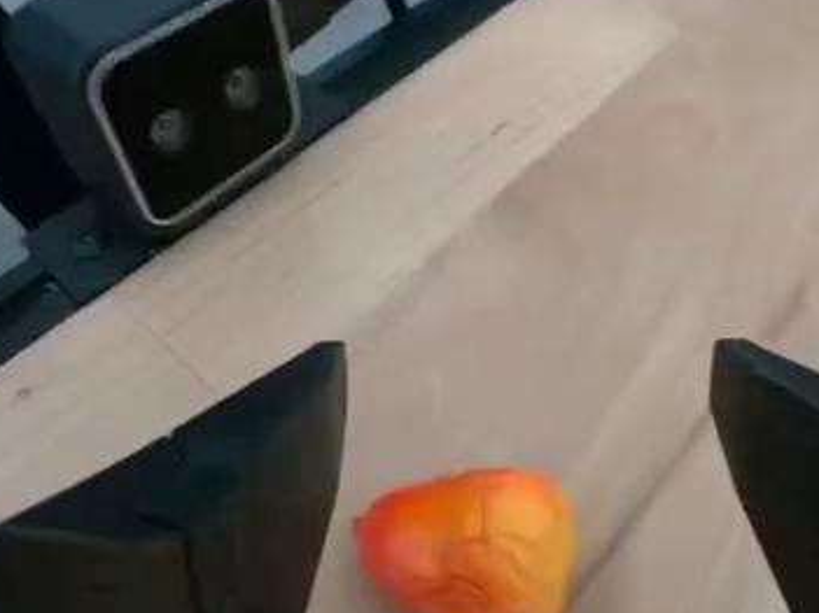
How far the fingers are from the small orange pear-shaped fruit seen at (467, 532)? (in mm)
28 mm
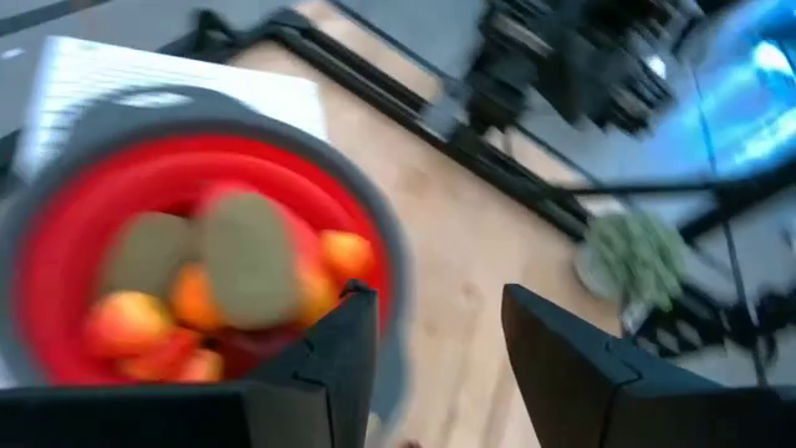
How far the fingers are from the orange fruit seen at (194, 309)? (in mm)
165 mm
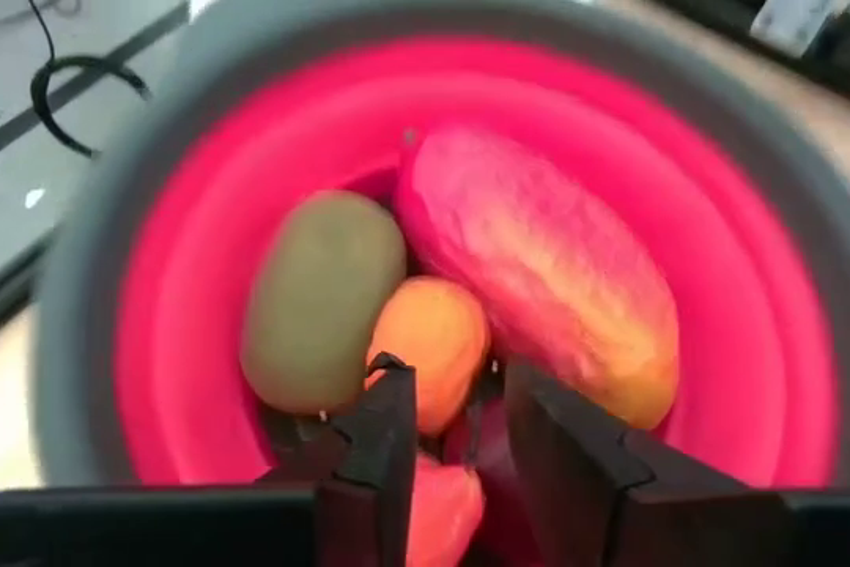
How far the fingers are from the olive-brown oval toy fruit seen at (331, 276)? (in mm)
55 mm
